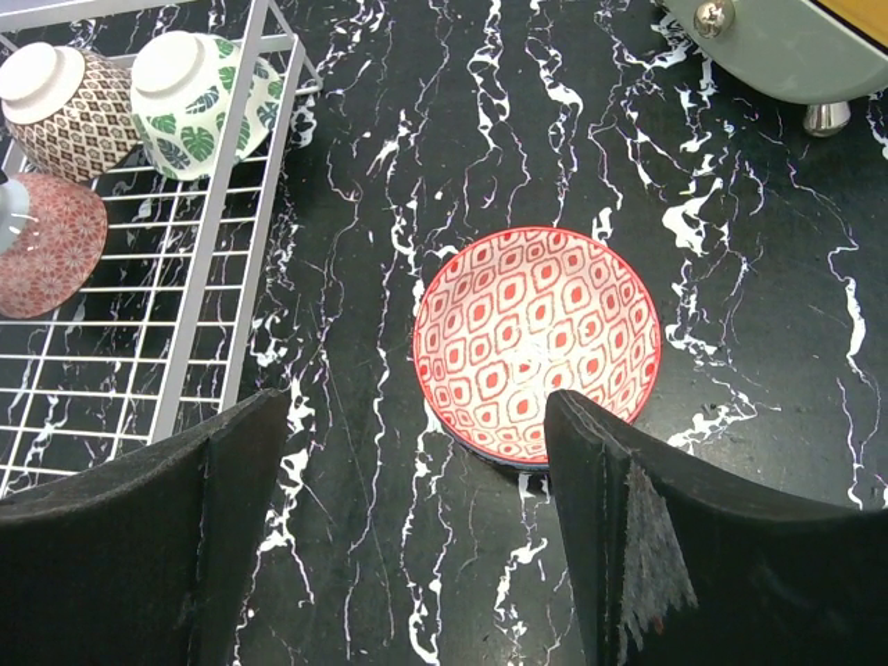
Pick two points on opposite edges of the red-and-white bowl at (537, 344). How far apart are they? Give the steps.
Physical span ≈ 11.9 cm
Edges: (428, 406), (640, 279)
Span in the image = √((640 - 428)² + (406 - 279)²) = 247 px
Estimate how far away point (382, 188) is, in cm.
42.4
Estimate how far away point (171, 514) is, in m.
0.08
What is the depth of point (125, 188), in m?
0.49
